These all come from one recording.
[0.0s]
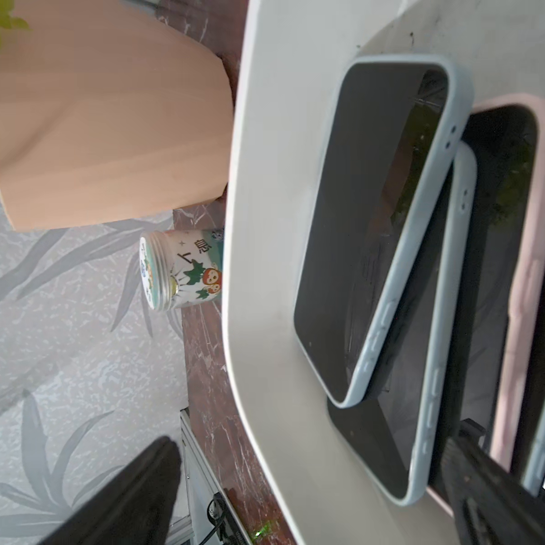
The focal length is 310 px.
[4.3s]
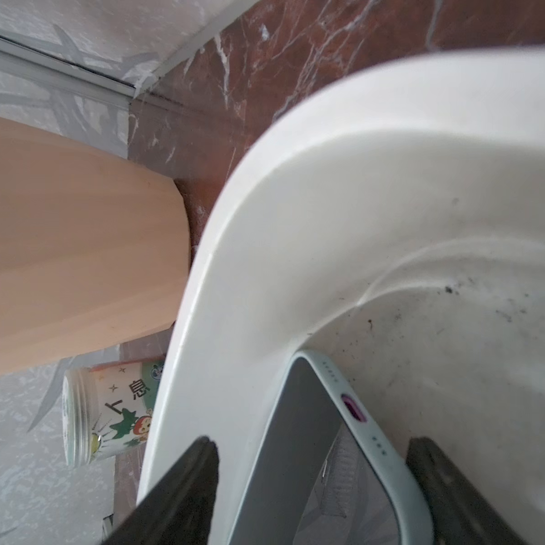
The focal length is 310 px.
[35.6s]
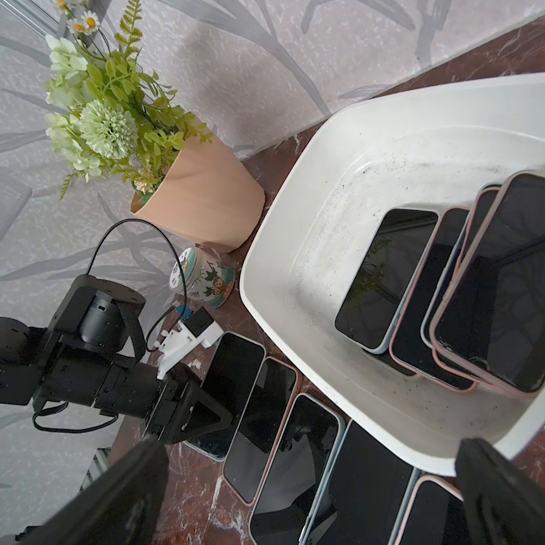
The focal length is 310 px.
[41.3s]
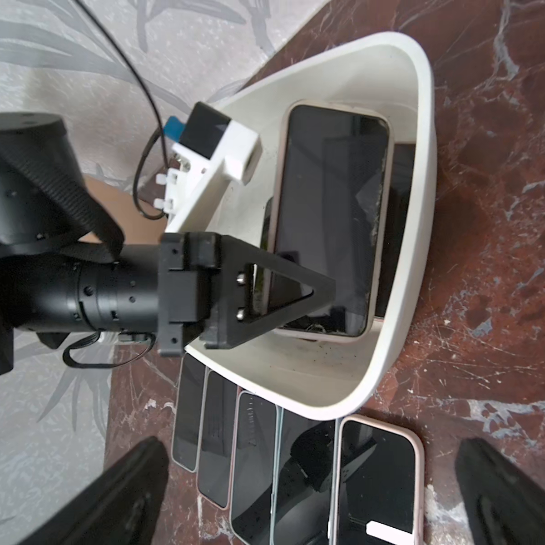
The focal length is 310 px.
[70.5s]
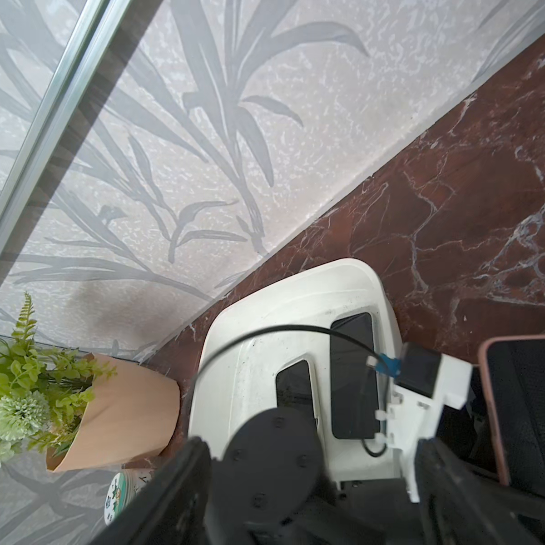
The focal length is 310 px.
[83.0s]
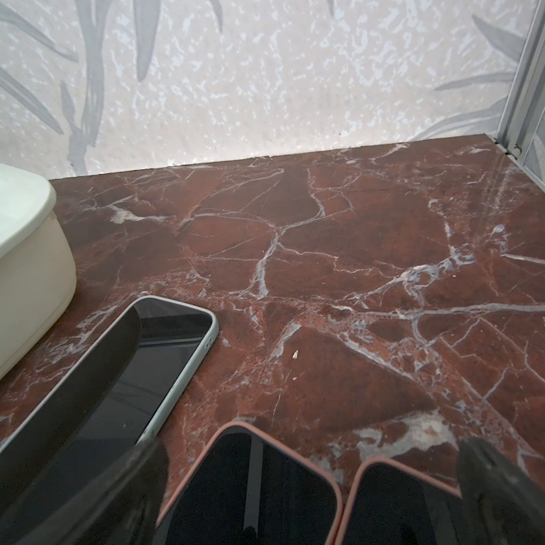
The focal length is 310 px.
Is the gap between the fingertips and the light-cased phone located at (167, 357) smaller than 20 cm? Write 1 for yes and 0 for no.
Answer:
1
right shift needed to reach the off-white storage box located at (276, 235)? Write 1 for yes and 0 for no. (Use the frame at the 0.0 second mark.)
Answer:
0
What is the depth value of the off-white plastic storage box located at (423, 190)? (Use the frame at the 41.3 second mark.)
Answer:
Its depth is about 19.1 cm.
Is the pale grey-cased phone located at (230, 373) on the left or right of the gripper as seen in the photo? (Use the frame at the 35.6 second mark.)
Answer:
My answer: left.
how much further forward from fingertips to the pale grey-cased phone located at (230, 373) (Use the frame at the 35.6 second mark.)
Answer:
It's 29.2 cm.
